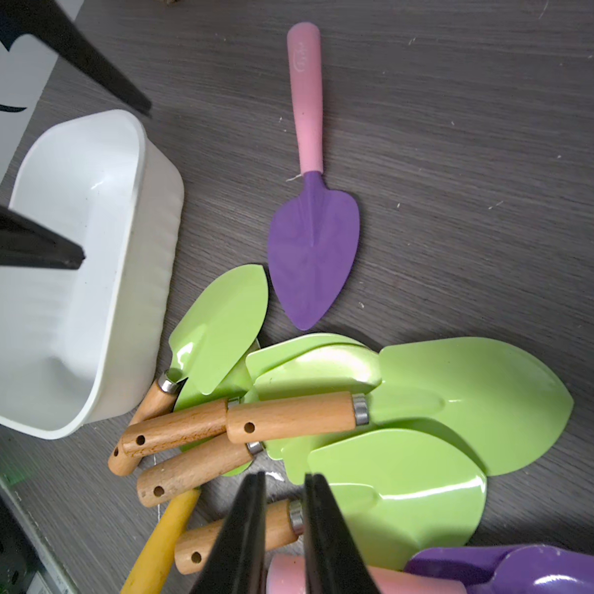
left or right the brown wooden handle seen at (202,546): Left.
